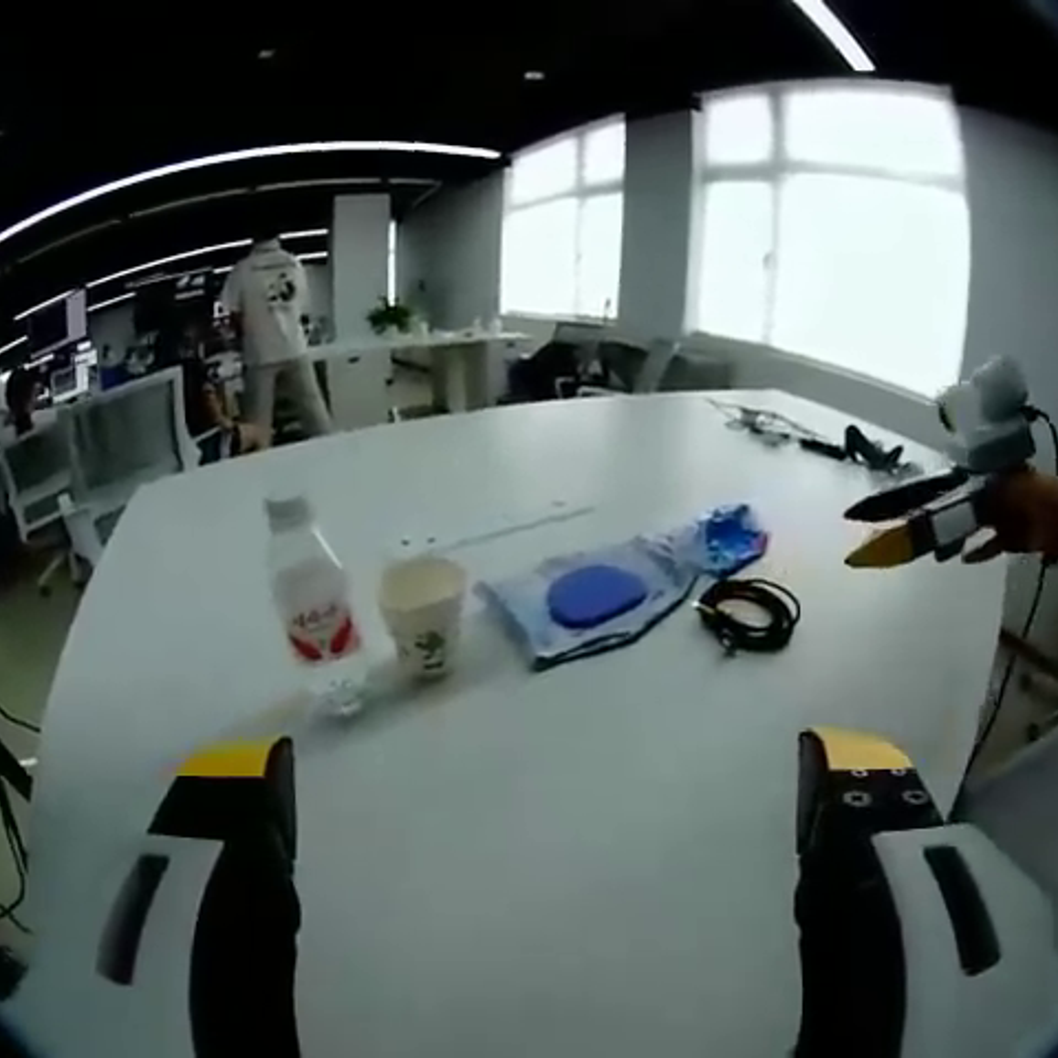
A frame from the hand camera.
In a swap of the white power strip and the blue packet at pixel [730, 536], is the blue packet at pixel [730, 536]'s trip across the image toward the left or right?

left

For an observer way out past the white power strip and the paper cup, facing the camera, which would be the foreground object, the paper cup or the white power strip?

the white power strip

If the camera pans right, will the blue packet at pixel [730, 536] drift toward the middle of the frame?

yes

